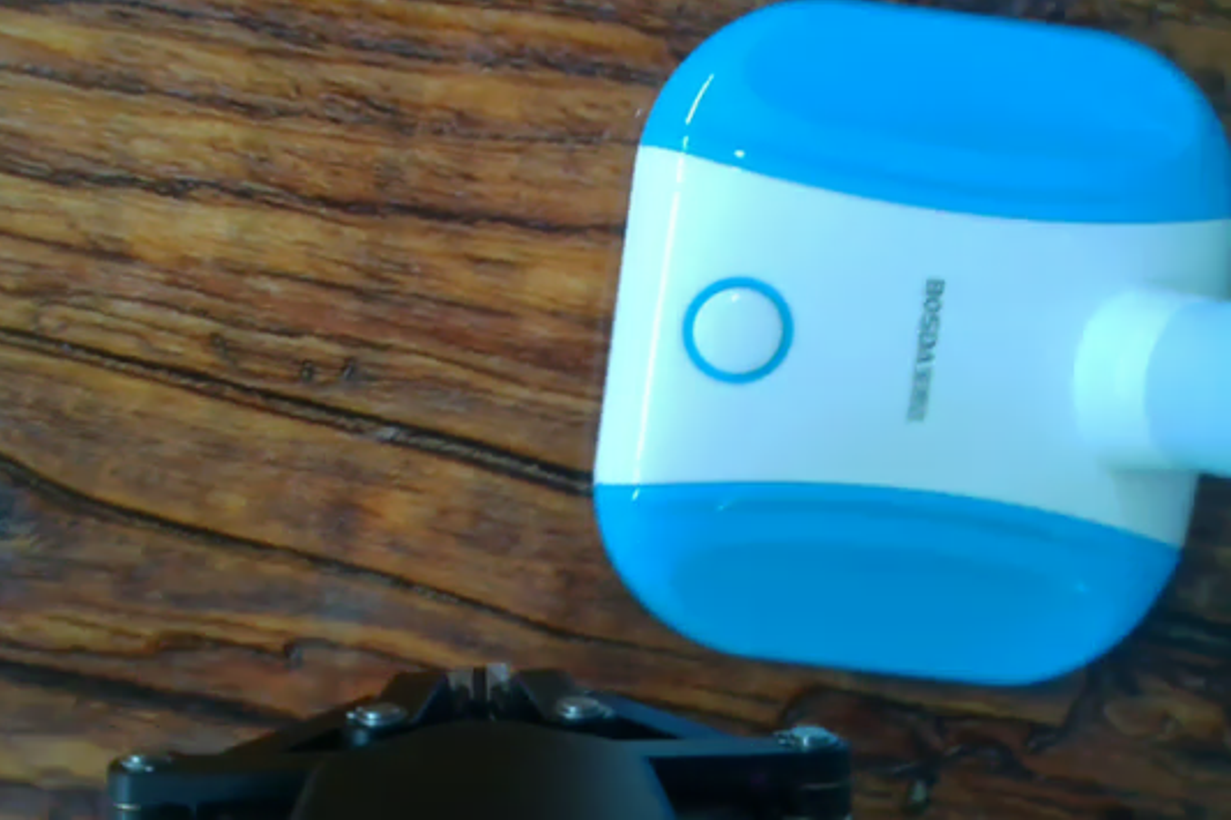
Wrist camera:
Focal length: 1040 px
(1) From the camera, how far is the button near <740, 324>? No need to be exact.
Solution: 10 inches.
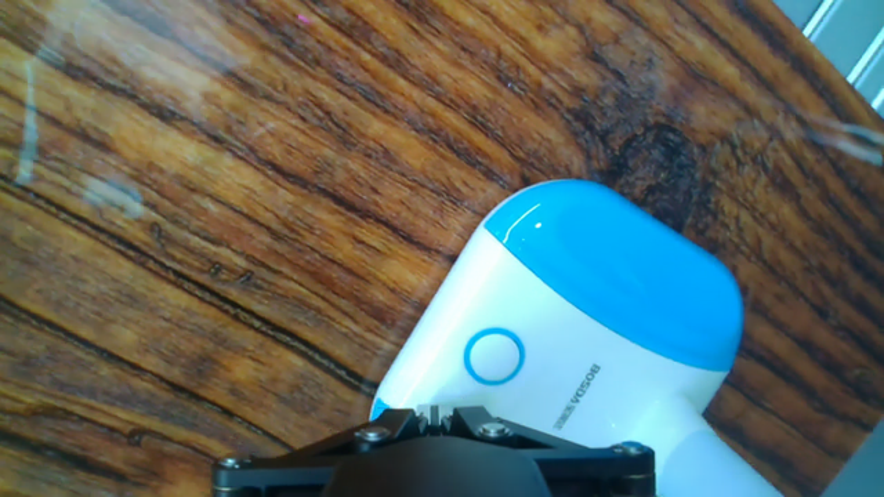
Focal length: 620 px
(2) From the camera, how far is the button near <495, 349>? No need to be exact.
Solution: 10 inches.
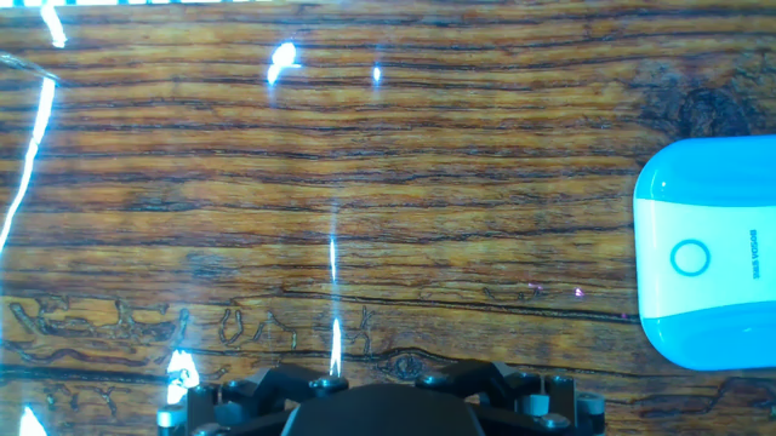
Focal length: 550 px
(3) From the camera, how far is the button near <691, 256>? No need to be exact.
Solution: 15 inches.
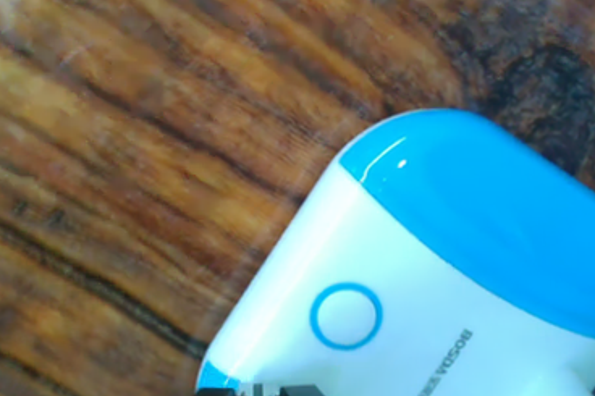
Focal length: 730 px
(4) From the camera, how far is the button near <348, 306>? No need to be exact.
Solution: 10 inches.
